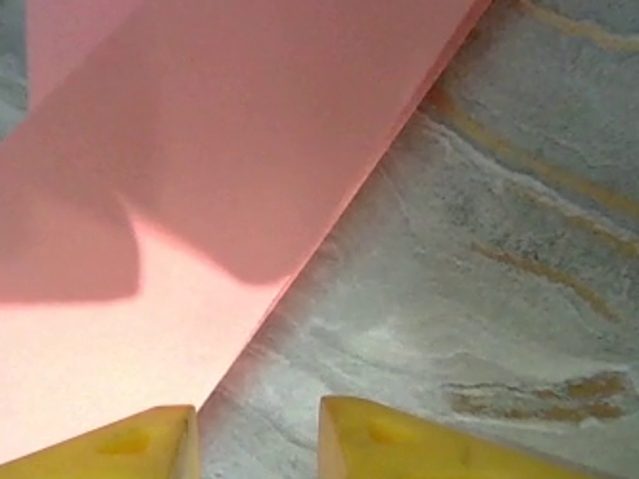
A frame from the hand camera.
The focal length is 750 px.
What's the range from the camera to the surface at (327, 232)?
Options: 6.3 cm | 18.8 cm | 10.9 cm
10.9 cm
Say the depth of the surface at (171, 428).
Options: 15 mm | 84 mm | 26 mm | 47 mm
84 mm
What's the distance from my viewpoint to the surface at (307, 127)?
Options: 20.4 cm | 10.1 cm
10.1 cm
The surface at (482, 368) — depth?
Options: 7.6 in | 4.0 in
4.0 in
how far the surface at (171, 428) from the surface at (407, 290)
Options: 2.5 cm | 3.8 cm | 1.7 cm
3.8 cm
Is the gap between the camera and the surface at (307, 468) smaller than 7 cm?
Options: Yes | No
No
